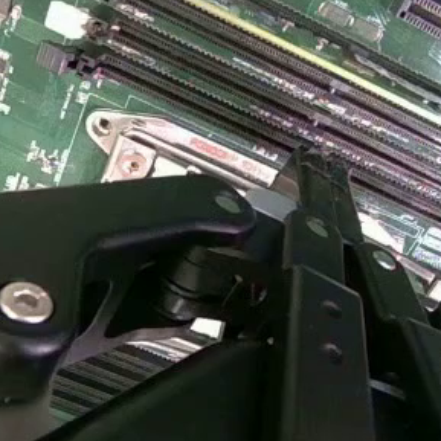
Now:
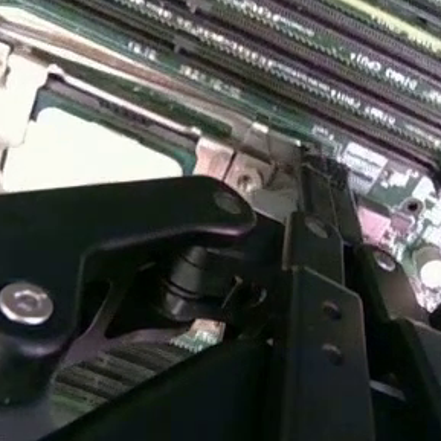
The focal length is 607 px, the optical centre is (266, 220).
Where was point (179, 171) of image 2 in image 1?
hidden
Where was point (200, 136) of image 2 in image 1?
hidden
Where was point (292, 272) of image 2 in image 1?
on the gripper
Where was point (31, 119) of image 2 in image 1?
hidden
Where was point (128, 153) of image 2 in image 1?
hidden
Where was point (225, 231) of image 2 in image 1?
on the gripper
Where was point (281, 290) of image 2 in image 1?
on the gripper
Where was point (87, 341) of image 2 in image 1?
on the gripper
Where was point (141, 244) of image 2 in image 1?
on the gripper
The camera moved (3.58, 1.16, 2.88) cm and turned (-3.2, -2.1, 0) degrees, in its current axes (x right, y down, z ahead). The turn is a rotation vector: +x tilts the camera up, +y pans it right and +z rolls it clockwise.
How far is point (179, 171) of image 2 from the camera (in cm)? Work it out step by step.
Match in image 1: hidden, so can't triangulate
Depth ≈ 15.5 cm
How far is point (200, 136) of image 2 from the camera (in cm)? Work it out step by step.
Match in image 1: hidden, so can't triangulate
Depth ≈ 15.2 cm
